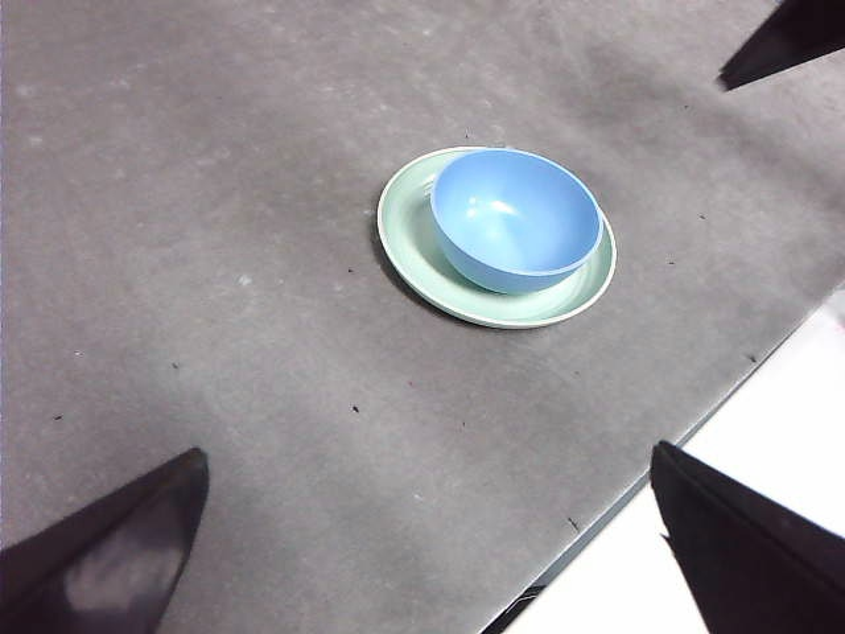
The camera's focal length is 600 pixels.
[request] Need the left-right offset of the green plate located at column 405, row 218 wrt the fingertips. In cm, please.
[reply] left: 2.3 cm
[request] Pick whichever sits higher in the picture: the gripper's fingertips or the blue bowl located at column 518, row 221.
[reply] the blue bowl located at column 518, row 221
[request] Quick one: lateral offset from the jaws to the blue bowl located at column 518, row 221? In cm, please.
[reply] right: 7.2 cm
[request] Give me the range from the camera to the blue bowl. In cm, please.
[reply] roughly 51.3 cm
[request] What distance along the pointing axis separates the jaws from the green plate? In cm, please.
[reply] roughly 39.4 cm
